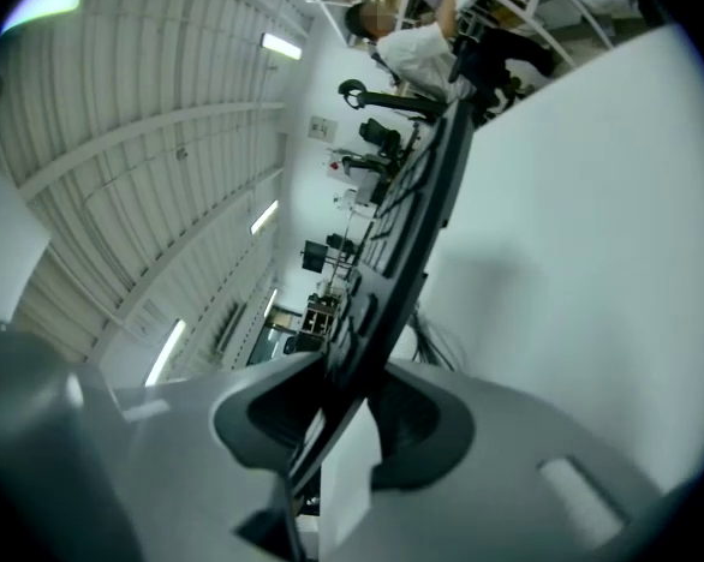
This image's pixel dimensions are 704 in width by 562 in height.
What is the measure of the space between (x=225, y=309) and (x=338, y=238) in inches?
132.61

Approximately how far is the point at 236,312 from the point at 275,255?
93.57 inches

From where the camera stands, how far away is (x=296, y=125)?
2899mm

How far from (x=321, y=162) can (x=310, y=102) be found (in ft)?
4.161

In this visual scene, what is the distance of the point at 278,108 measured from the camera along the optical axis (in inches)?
101.88

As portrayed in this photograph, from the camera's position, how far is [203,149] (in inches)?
61.06

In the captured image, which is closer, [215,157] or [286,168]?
[215,157]

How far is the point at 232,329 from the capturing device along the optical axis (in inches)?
144.48

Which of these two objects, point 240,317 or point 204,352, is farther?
point 240,317

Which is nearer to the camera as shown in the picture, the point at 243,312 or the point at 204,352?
the point at 204,352

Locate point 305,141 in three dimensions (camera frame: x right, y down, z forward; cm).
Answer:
(-96.2, -294.8, 315.0)

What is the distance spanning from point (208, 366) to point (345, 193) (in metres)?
4.826

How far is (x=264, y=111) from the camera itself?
2.279m

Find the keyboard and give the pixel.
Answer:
(421,209)

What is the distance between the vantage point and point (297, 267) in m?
5.821

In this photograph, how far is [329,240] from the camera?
4.979 meters

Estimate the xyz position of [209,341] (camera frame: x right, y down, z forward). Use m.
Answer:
(-3.010, 1.336, 3.178)

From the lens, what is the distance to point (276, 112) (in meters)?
2.626
